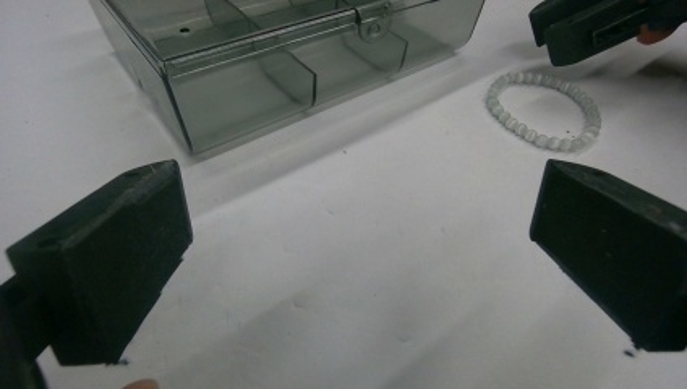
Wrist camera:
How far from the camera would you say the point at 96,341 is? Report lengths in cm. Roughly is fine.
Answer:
about 5 cm
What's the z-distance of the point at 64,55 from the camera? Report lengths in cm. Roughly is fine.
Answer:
about 19 cm
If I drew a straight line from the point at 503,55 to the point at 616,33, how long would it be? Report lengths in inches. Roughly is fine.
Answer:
about 2 in
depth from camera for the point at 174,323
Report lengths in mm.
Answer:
about 108 mm
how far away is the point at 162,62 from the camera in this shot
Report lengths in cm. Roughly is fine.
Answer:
about 12 cm
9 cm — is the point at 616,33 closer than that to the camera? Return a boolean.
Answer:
false
